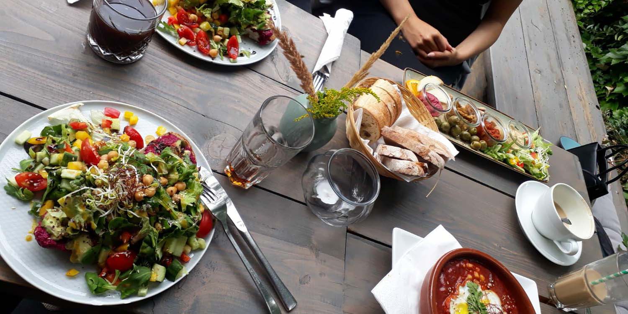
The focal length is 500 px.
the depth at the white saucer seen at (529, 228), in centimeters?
The white saucer seen at (529, 228) sits about 85.7 cm away.
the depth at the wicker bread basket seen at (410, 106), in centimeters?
The wicker bread basket seen at (410, 106) sits about 83.2 cm away.
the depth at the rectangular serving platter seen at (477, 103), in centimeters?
The rectangular serving platter seen at (477, 103) sits about 98.8 cm away.
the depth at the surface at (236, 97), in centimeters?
The surface at (236, 97) sits about 72.9 cm away.
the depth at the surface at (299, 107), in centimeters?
The surface at (299, 107) sits about 65.0 cm away.
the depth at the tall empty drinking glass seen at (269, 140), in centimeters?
The tall empty drinking glass seen at (269, 140) sits about 61.1 cm away.
